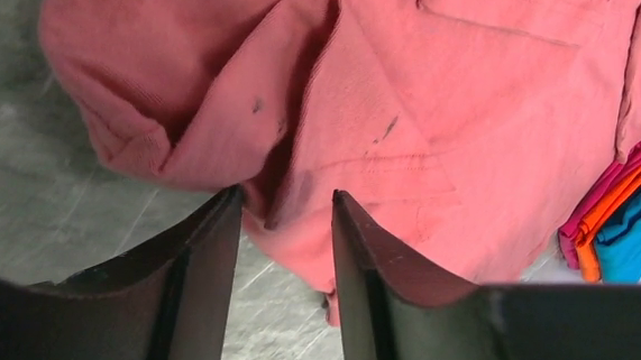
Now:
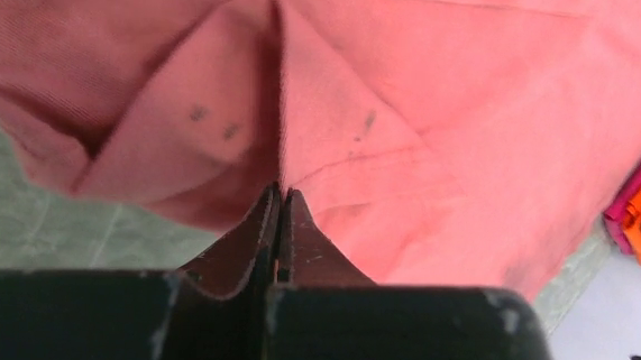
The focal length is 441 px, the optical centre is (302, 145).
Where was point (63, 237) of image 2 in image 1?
[93, 224]
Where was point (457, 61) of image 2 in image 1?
[467, 77]
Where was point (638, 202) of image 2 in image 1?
[590, 221]
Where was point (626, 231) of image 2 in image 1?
[578, 248]
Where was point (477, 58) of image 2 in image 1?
[484, 77]
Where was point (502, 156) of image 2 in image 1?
[488, 170]
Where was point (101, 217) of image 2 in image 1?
[132, 206]
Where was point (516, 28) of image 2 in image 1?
[520, 52]
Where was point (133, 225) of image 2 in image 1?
[160, 216]
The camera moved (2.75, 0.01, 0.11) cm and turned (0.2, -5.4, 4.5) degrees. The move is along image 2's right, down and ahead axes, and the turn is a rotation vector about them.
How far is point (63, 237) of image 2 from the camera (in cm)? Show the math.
In image 1: (93, 224)
Lens distortion: small
Corrected for the turn = (93, 224) rotated by (-0.2, 5.4, -4.5) degrees = (148, 237)
Parallax in x = 148 - 63 = 85 px
Pixels from centre = 148 - 302 = -154 px
Depth = (focal length * move right - pixels from centre * move ahead) / parallax = (441 * 2.75 - (-154) * 0.11) / 85 = (1212.75 - (-16.94)) / 85 = 1229.69 / 85 = 14.5 cm
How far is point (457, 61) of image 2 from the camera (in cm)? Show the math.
In image 1: (467, 77)
Lens distortion: small
Corrected for the turn = (467, 77) rotated by (-0.2, 5.4, -4.5) degrees = (510, 61)
Parallax in x = 510 - 457 = 53 px
Pixels from centre = 510 - 302 = 208 px
Depth = (focal length * move right - pixels from centre * move ahead) / parallax = (441 * 2.75 - 208 * 0.11) / 53 = (1212.75 - 22.88) / 53 = 1189.87 / 53 = 22.5 cm
